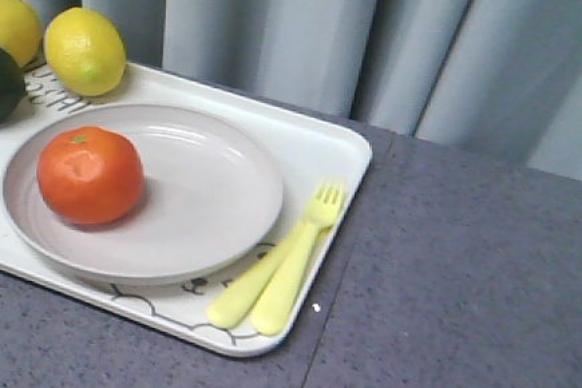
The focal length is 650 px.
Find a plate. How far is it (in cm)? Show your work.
Location: (213, 202)
Edges: (3, 194), (282, 194)
Span in the image = 282 − 3 = 279 px
Physical span ≈ 20.0 cm
Distance from the camera = focal length × physical span / span in the image = 650 × 20.0 / 279 = 46.6 cm
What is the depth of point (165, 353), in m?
0.40
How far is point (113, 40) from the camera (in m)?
0.59
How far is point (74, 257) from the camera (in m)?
0.45
